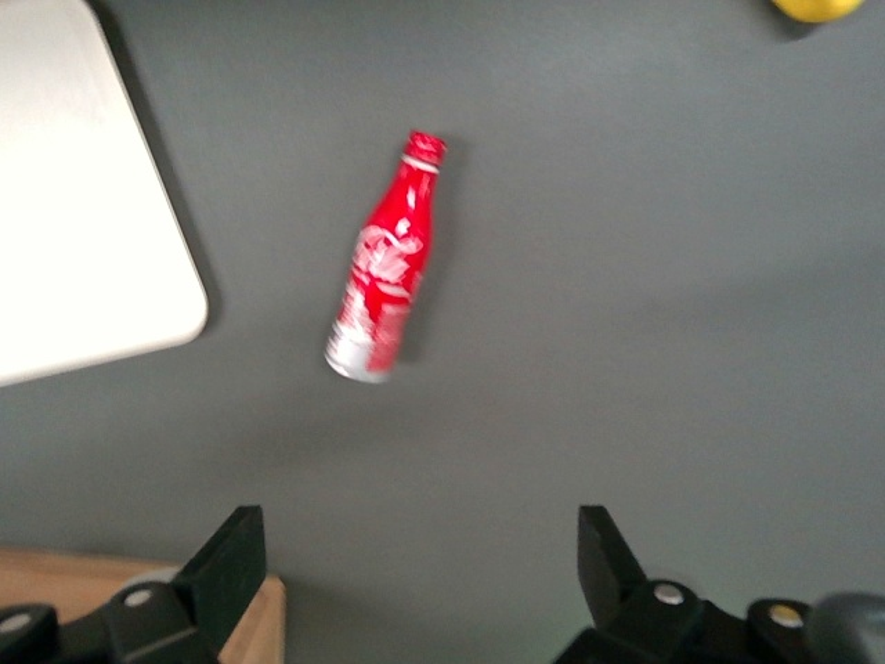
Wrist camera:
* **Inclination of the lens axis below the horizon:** 72°
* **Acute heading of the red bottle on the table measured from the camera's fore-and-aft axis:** 18°
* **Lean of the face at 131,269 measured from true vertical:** 89°
